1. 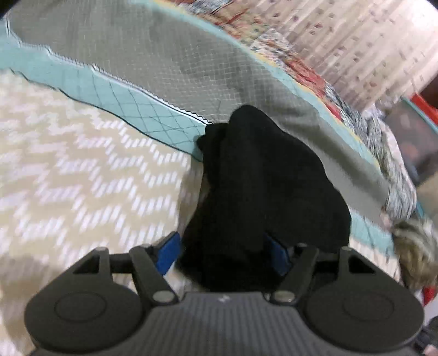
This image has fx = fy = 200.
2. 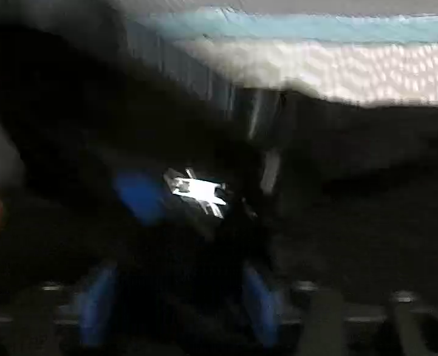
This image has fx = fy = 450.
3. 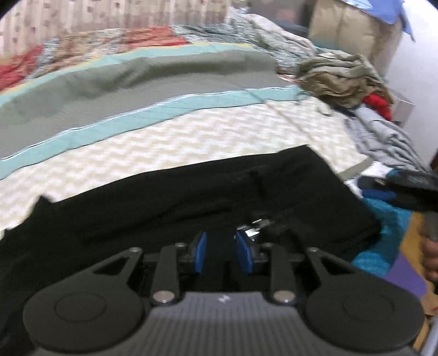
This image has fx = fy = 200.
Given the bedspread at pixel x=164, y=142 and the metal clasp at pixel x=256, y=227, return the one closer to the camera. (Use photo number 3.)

The metal clasp

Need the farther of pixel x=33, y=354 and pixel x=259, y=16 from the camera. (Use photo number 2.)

Pixel x=259, y=16

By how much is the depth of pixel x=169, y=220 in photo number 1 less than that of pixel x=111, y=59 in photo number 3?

27.0 centimeters

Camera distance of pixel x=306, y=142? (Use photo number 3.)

About 37.1 centimeters

